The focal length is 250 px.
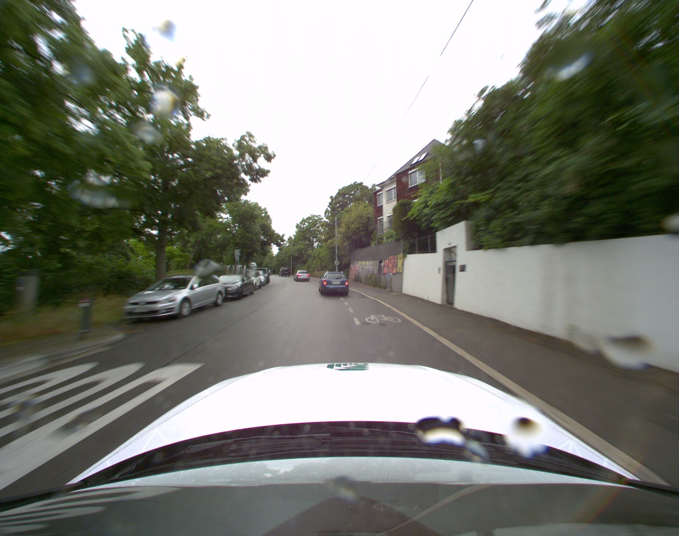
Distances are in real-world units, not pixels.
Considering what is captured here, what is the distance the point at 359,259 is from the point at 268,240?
13465 millimetres

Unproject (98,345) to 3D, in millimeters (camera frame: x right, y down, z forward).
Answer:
(-5054, 1591, 5215)

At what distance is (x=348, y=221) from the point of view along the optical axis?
31.5 metres

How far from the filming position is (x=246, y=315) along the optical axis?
28.3 ft

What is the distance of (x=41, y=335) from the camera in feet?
20.3

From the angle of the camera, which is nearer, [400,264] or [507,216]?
[507,216]

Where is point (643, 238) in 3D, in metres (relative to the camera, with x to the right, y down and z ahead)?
(4.54, -0.43, 3.85)

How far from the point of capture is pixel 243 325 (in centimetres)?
703

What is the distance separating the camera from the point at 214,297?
1104cm

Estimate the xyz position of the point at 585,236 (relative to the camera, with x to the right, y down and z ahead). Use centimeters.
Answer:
(451, -55, 475)

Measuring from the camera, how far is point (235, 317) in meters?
8.13

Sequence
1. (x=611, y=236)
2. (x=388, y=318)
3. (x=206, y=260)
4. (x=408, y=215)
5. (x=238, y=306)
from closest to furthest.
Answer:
(x=611, y=236) < (x=388, y=318) < (x=238, y=306) < (x=408, y=215) < (x=206, y=260)

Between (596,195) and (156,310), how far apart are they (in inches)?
441

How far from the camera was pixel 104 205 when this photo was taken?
38.5ft

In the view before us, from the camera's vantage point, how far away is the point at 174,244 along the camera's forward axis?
1578 cm

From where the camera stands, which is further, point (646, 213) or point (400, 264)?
point (400, 264)

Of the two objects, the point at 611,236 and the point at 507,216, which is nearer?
the point at 611,236

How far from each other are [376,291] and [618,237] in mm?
12684

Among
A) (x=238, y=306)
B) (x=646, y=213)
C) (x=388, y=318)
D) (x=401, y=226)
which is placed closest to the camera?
(x=646, y=213)

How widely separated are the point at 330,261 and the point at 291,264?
36.1 metres

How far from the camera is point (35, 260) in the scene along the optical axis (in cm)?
1165

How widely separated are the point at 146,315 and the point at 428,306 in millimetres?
9587

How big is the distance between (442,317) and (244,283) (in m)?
11.4
